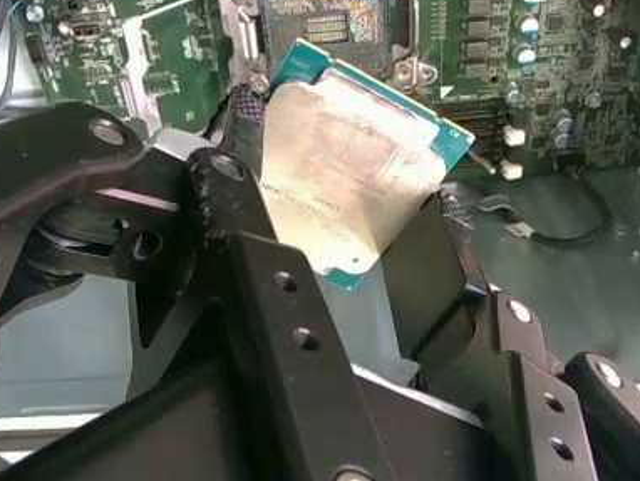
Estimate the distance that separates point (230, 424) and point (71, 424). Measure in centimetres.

Around 19.3 centimetres.

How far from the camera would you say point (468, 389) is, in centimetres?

It's 10.7 centimetres away.

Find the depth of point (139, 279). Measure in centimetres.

I'd say 10.8 centimetres.

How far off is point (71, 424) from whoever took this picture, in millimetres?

Around 241 millimetres.

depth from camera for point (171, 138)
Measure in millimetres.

I'd say 123 millimetres.

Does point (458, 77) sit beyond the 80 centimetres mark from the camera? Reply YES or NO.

NO

